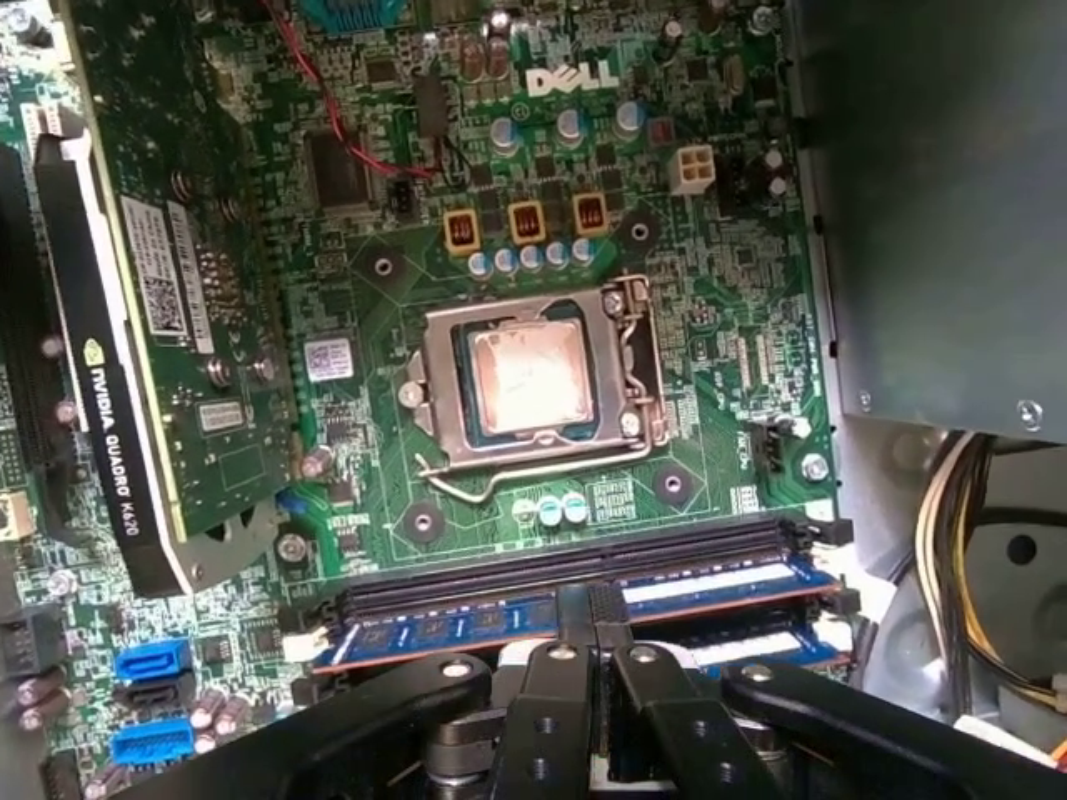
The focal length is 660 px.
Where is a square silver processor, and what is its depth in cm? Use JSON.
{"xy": [530, 367], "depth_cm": 18.9}
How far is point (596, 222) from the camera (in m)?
0.187
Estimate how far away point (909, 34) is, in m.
0.152
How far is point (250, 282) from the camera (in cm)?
17.0
